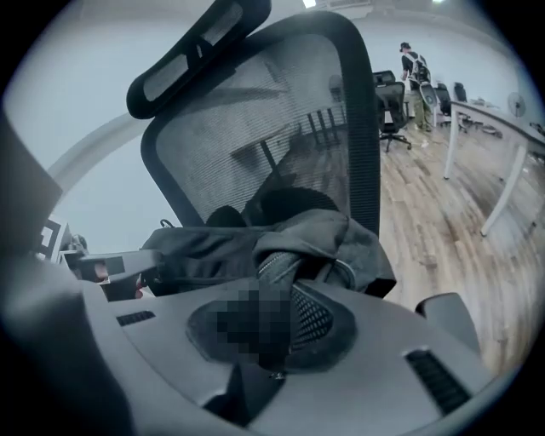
1. How far does the camera sit from pixel (383, 214)? Use millimeters.
I'd estimate 827 mm.
2. How far apart, point to point, are pixel (383, 214) and pixel (384, 215)? Use millimeters.
The distance is about 19 mm.
3. How much distance separates the camera from pixel (384, 215)? Use millimeters.
Approximately 815 mm.
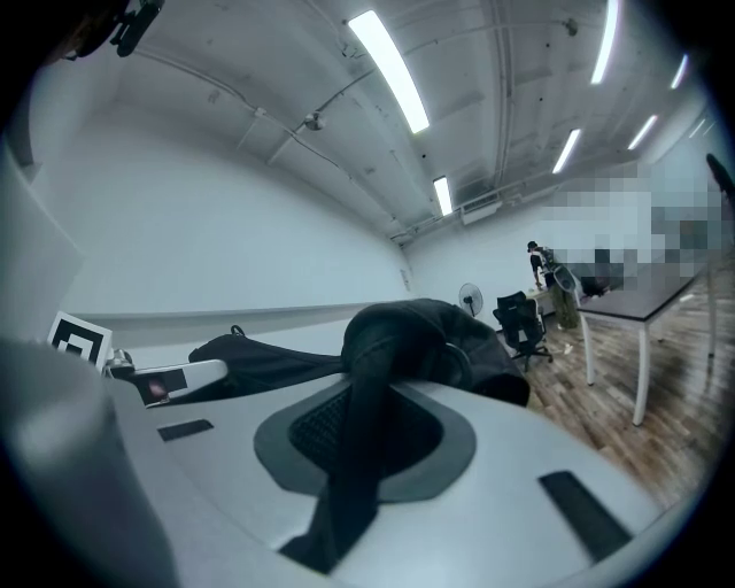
4. How far does the camera sit from pixel (338, 159)? Use millimeters.
I'd estimate 1859 mm.
5. How far apart, point to point, are pixel (396, 231) and pixel (306, 134)? Use millimeters.
The distance is about 2743 mm.
6. How much distance separates the camera from pixel (306, 134)? Use millimeters.
Approximately 1386 mm.
